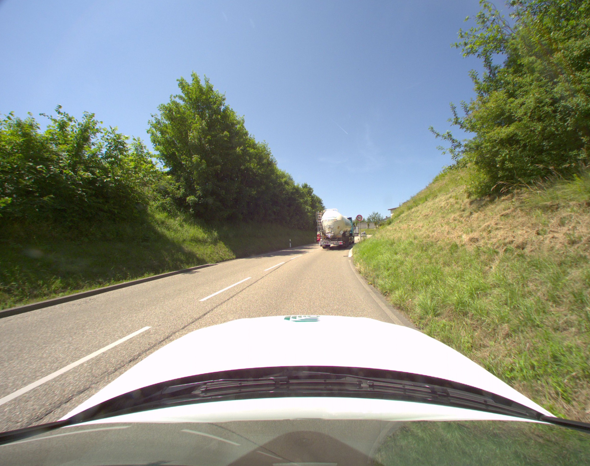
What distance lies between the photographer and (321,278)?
7634mm

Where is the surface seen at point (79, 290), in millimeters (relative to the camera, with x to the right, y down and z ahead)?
(-6517, 1717, 6556)

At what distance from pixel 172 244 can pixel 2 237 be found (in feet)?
19.7

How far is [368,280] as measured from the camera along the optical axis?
23.0 ft

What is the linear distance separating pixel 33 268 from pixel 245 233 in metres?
15.3

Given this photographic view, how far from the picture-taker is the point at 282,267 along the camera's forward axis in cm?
1031

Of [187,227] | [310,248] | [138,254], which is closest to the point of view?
[138,254]

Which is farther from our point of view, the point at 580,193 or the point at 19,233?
the point at 19,233

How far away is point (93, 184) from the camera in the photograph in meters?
9.15

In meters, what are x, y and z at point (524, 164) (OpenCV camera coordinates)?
(5.33, -1.57, 5.22)

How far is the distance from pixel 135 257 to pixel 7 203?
3.96 meters

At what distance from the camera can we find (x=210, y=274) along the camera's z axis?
29.0ft

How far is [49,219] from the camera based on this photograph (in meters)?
7.84

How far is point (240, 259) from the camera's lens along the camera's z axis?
47.2 ft

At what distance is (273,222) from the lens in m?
33.1

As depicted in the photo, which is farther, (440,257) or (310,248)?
(310,248)

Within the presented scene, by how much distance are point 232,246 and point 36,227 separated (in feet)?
34.0

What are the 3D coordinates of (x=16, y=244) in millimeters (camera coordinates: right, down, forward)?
(-8177, 357, 6390)

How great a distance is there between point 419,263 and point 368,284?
1716mm

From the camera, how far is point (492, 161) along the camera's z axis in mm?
5647

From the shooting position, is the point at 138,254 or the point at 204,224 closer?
the point at 138,254

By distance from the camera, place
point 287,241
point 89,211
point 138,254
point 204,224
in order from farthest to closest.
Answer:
point 287,241 → point 204,224 → point 138,254 → point 89,211

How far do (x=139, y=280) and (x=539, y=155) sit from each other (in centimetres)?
1172
